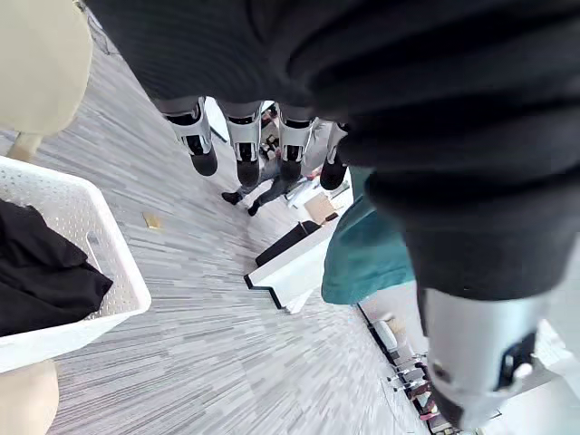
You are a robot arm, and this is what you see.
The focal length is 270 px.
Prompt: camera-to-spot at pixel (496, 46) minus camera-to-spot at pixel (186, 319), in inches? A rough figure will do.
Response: -45

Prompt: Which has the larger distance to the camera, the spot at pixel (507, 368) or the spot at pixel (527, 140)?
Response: spot at pixel (507, 368)

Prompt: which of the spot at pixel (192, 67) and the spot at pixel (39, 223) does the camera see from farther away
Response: spot at pixel (39, 223)

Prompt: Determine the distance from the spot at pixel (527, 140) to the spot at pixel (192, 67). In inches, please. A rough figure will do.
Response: 3

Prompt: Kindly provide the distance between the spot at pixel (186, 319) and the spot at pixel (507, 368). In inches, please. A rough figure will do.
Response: 50

